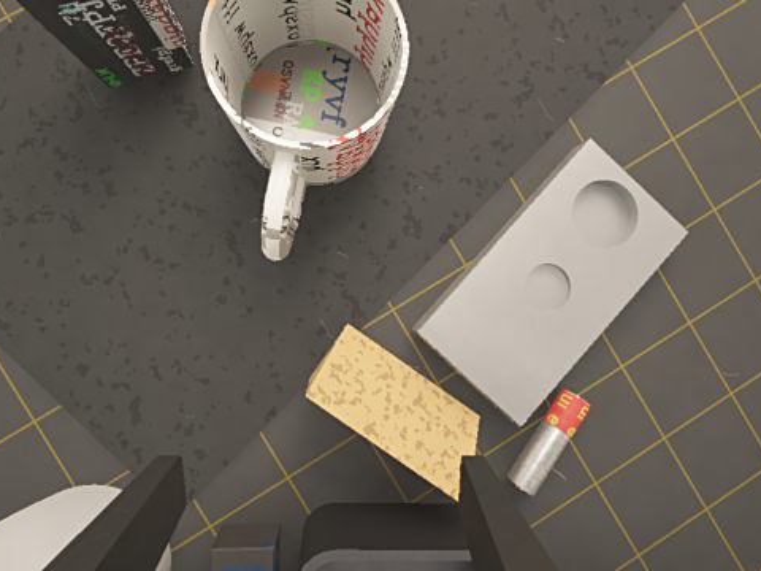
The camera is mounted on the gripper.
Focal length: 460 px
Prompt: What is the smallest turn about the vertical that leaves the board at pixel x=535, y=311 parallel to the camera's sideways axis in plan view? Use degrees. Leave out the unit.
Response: 48

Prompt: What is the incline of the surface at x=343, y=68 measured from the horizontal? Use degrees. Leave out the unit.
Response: 0

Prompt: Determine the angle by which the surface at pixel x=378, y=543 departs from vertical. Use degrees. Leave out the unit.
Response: 2

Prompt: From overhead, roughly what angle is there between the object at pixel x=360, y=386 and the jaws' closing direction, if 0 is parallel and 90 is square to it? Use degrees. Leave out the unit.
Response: 35

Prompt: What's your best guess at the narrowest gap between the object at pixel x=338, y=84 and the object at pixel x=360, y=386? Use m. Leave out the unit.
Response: 0.046

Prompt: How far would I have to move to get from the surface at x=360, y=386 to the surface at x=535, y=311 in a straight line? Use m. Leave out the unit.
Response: 0.087

